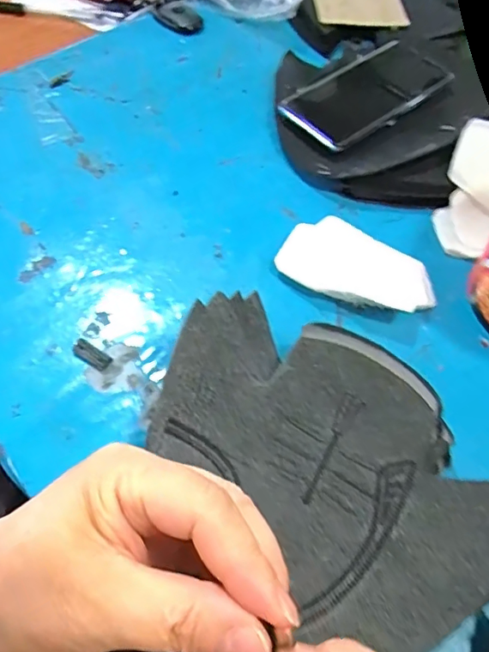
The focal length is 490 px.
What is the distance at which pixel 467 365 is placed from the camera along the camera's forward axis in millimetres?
340

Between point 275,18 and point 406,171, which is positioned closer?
point 406,171

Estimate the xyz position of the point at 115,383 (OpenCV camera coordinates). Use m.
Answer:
(-0.083, 0.037, 0.315)

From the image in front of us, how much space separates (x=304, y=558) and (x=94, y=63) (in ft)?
1.522

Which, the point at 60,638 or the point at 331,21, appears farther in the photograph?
the point at 331,21

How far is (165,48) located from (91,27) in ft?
0.308

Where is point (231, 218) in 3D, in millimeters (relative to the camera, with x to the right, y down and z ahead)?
(-10, -84, 385)

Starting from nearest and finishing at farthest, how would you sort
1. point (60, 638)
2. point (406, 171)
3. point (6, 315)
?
point (60, 638) → point (6, 315) → point (406, 171)

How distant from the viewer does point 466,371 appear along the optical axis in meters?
0.338

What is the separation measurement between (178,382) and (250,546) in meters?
0.120

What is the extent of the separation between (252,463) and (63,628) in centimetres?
12.2

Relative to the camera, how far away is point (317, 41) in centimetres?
48.6

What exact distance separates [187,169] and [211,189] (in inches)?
1.15

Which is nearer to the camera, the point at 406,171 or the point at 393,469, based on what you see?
the point at 393,469

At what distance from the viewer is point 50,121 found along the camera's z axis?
42.6cm

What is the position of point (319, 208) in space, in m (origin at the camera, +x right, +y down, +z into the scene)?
(0.062, -0.097, 0.403)

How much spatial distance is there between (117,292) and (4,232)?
3.91 inches

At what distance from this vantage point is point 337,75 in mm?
437

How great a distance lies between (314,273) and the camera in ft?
1.156

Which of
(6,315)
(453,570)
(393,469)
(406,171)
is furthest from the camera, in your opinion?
(406,171)

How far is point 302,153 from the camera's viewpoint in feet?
1.360

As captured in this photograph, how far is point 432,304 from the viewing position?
1.176ft

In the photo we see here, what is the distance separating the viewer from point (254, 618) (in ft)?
0.499
